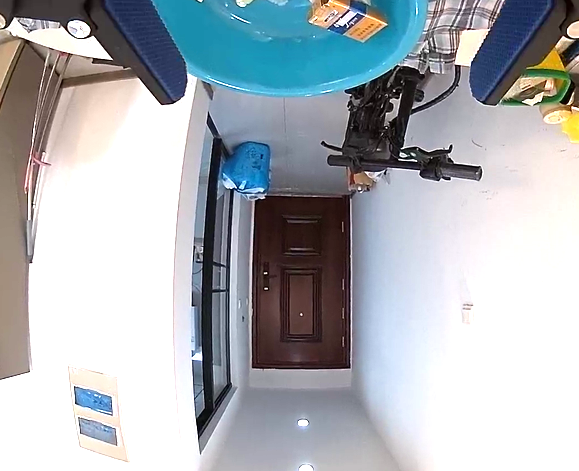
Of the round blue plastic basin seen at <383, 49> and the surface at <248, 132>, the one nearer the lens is the round blue plastic basin seen at <383, 49>.
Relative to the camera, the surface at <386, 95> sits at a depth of 1.12 m.
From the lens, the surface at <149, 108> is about 1.64 m away.
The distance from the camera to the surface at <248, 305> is 4.00 m.
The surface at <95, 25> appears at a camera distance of 0.07 m.
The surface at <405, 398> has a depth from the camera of 1.91 m.
